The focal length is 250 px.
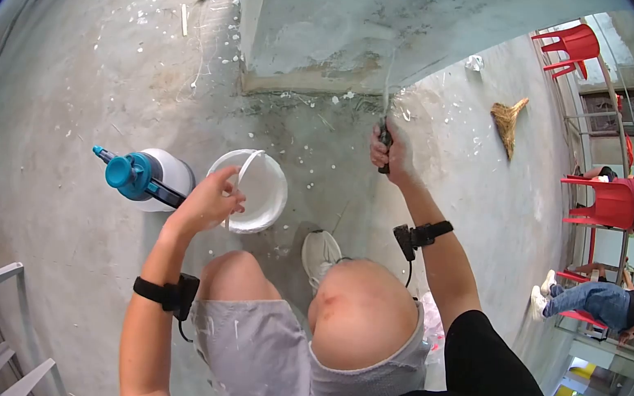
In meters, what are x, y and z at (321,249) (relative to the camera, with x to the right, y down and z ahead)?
(0.012, 0.137, 0.659)

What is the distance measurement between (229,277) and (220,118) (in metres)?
0.454

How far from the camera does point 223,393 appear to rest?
301 millimetres

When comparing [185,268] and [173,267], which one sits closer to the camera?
[173,267]

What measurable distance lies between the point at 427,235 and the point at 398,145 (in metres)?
0.163

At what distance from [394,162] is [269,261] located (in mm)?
428

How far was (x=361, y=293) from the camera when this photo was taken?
0.218 meters

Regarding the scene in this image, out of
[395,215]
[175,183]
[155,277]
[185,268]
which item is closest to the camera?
[155,277]

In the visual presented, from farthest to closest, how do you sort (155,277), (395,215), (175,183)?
(395,215) > (175,183) > (155,277)

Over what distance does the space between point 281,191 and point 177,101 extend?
40.4 centimetres

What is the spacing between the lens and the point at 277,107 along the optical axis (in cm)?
67.9

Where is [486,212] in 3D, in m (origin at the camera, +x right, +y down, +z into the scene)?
(0.809, 0.045, 1.001)

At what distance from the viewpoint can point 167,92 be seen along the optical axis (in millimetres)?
576

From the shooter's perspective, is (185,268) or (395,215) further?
(395,215)

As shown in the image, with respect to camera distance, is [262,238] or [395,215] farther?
[395,215]

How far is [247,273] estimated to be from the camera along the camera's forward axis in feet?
1.208

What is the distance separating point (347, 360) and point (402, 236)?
31.3cm

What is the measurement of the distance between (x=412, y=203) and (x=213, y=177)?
34.1cm

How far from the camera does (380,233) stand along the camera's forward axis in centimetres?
76.4

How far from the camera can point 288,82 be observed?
2.091 ft

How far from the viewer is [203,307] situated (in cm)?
33.4

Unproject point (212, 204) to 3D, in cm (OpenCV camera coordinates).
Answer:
(-14.7, 0.6, 33.3)

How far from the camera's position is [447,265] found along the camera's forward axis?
34.4cm
